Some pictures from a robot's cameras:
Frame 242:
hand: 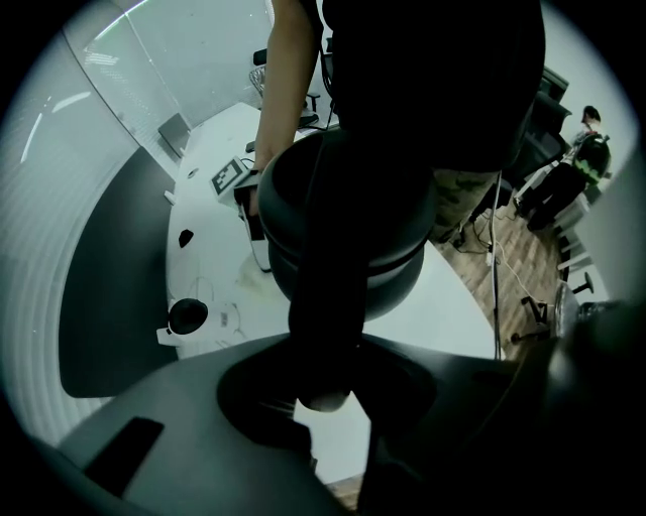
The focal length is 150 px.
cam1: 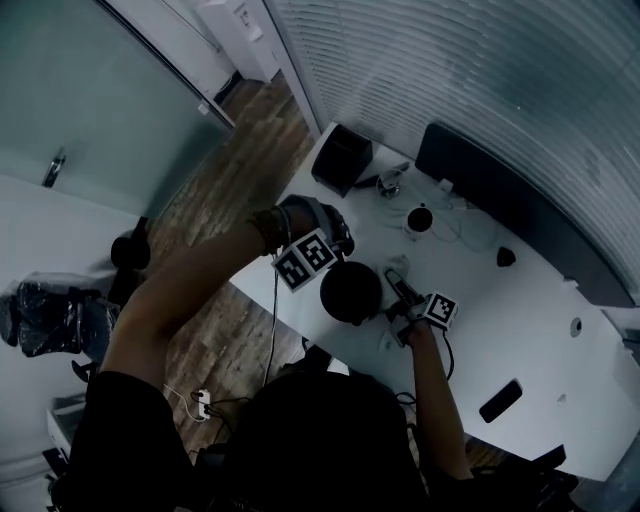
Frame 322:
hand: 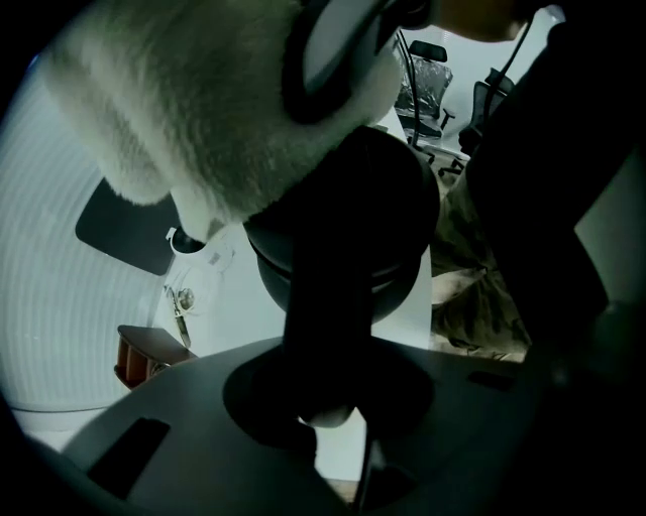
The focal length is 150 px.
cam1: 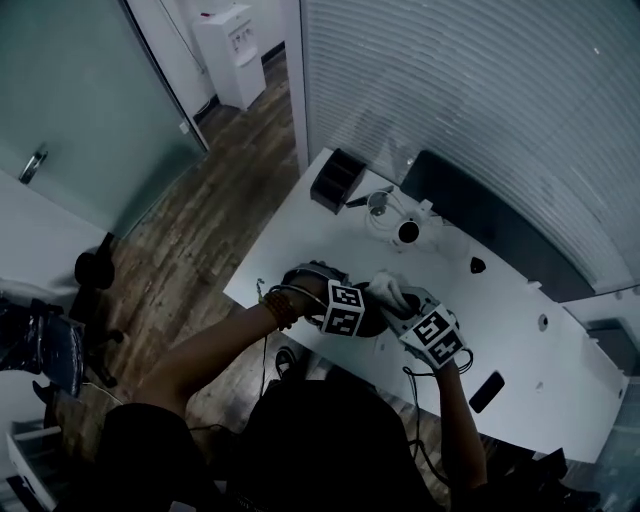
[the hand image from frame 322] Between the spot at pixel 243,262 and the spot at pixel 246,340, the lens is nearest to the spot at pixel 246,340.
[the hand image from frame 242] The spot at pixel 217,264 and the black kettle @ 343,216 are 34.3cm apart.
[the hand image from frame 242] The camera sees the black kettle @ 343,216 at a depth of 6.7cm.
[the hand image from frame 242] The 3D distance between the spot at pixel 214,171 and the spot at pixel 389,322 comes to 72.9cm.
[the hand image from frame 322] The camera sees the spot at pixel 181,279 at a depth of 28.3cm.
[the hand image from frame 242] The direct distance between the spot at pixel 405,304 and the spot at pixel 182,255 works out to 53.3cm.
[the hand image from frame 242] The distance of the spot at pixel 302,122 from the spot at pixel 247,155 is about 110.1cm.
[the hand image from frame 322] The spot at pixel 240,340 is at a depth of 23.2cm.
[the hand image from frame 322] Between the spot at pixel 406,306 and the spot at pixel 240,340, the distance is 29.1cm.
